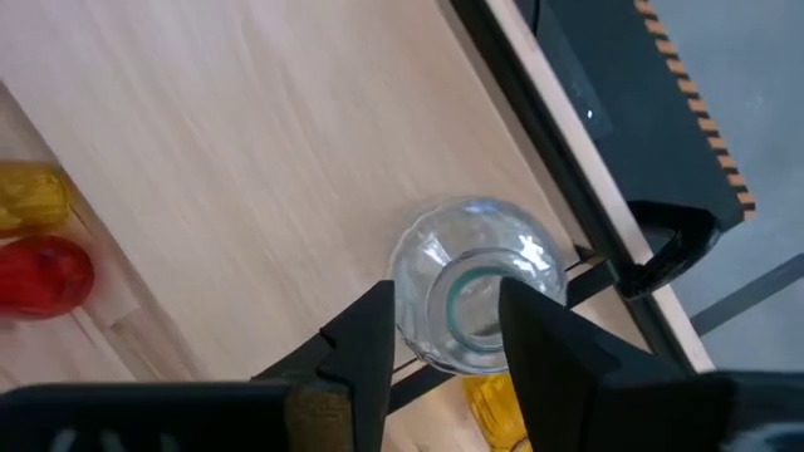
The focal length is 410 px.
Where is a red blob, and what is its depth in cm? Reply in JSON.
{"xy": [45, 264], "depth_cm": 31.7}
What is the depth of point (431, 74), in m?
0.198
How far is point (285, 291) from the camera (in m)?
0.209
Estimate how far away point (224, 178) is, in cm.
20.2
